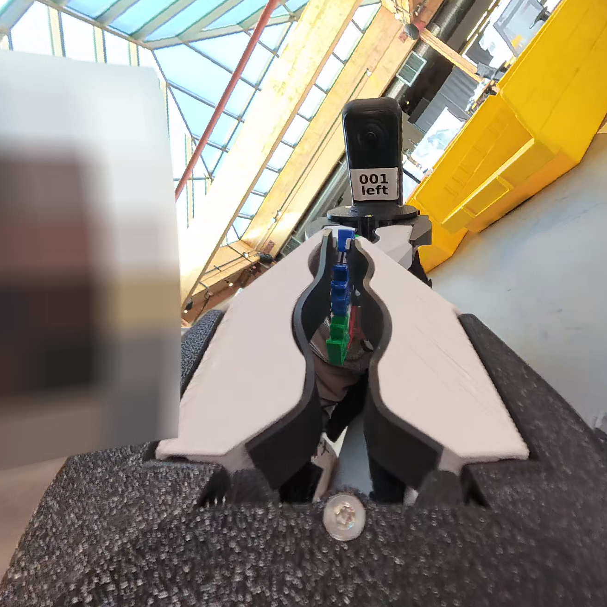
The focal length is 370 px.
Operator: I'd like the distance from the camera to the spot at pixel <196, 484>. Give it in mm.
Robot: 64
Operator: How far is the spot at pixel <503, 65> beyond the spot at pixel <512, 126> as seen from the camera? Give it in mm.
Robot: 2846
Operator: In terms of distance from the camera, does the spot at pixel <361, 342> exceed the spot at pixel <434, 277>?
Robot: No.
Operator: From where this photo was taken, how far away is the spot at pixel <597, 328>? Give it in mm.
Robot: 170
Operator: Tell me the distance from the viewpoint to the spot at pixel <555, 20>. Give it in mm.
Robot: 341
